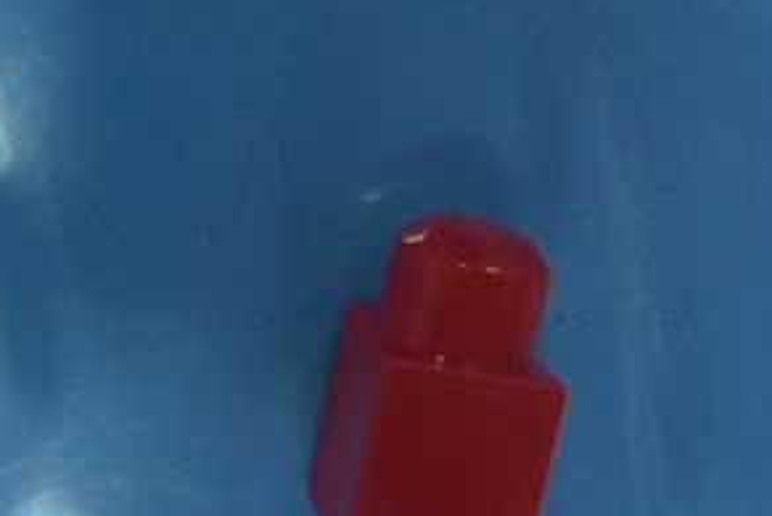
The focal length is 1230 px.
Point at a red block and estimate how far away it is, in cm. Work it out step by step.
Position in the image: (434, 443)
Opposite edges: (330, 380), (557, 430)
Size in pixels = √((557 − 330)² + (430 − 380)²) = 232 px
Real size ≈ 3.9 cm
Distance from the camera = focal length × real size / size in pixels = 1230 × 3.9 / 232 = 20.7 cm
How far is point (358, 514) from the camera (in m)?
0.194
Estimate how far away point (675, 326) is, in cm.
22.8
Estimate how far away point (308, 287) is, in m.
0.217
